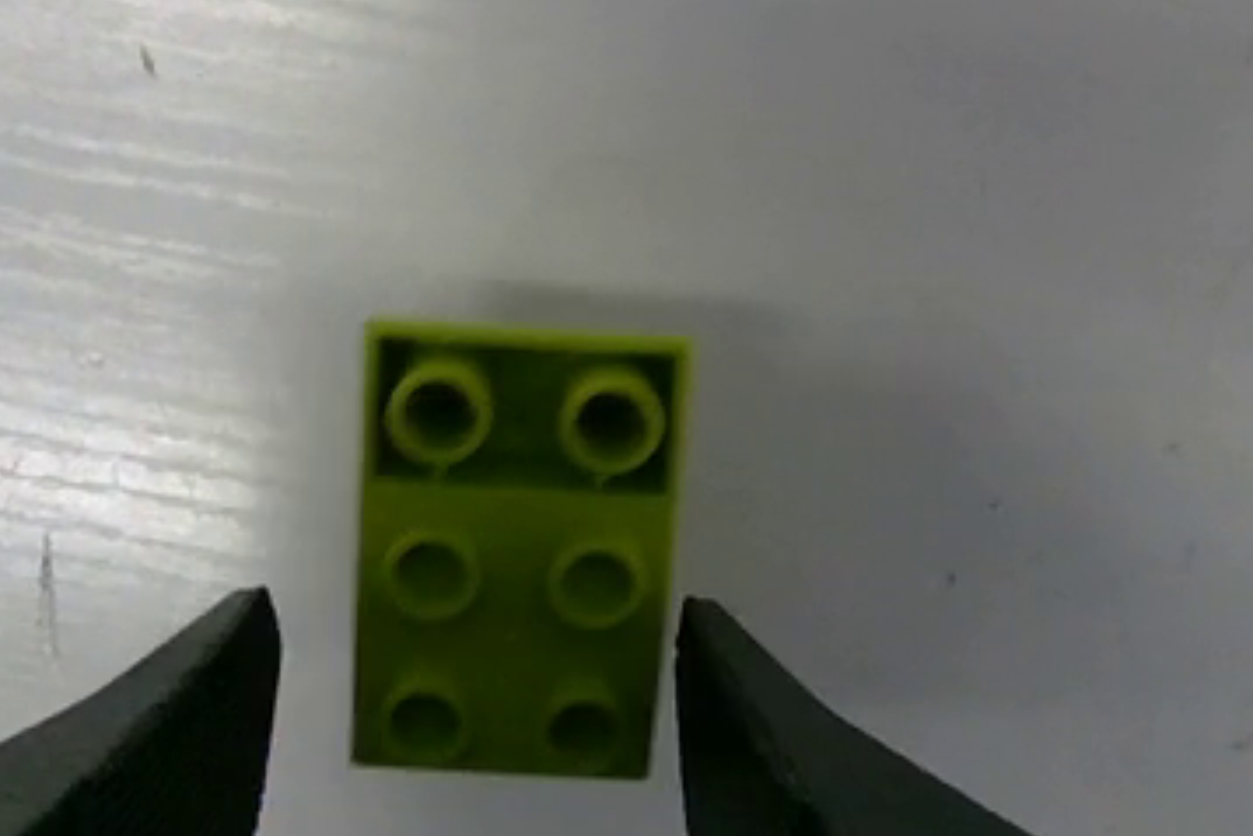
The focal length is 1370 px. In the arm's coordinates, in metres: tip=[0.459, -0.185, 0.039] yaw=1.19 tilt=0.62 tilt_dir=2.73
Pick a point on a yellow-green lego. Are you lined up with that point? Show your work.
Yellow-green lego: pixel (519, 449)
Where the gripper would land if it went straight down: (473, 618)
Offset right in the image ≈ 0.005 m
Offset up in the image ≈ 0.022 m
Image right, in the arm's axes = (cos(yaw), sin(yaw)) = (cos(1.19), sin(1.19)) = (0.372, 0.928)
Image up, in the arm's axes = (-sin(yaw), cos(yaw)) = (-0.928, 0.372)
Move = offset right * image right + offset up * image up = 0.005 * (0.372, 0.928) + 0.022 * (-0.928, 0.372) = (-0.019, 0.013) m
Goal = tip + move = (0.459, -0.185) + (-0.019, 0.013) = (0.440, -0.172) m
Distance to move = sqrt((-0.019)^2 + 0.013^2) = 0.023 m
Lined up (within 0.02 m)? 0.023 >= 0.02, so no
